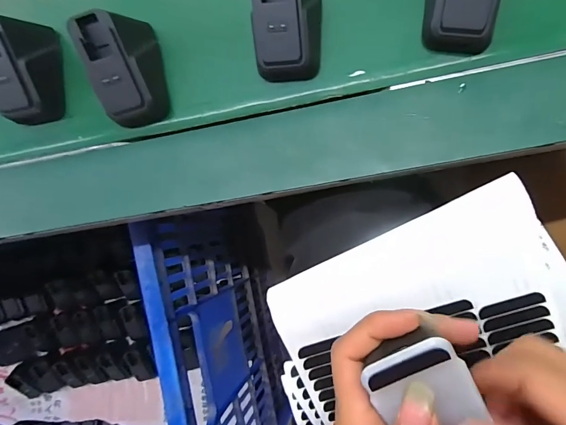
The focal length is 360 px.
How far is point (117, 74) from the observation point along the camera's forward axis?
242 millimetres

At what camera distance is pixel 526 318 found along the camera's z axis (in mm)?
199

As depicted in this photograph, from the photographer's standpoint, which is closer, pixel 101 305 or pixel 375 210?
pixel 375 210

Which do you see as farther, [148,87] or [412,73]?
[148,87]

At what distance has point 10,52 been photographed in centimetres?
25.3

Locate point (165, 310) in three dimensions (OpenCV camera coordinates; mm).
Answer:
(-114, 97, 368)

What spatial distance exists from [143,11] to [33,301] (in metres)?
0.879

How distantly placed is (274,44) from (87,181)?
0.223 metres

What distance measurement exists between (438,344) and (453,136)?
12.7cm

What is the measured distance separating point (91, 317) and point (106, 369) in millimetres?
94

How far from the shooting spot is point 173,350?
36.8cm

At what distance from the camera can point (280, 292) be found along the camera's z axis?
9.41 inches

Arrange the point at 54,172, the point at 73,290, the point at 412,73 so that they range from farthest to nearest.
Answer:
the point at 73,290 → the point at 54,172 → the point at 412,73

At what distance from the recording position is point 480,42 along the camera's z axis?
20.2 cm

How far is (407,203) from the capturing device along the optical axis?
24.4cm

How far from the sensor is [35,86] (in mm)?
264

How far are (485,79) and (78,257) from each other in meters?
0.663

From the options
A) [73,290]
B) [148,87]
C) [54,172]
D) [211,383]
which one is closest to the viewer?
[148,87]

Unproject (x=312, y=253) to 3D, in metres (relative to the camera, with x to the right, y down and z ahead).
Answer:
(0.023, 0.030, 0.261)

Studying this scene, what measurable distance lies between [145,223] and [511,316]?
0.320m

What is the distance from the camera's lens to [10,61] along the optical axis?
256 mm

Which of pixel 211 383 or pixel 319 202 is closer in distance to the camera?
pixel 319 202

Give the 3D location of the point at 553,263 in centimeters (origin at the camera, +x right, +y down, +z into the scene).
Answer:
(18.3, 3.4, 22.3)
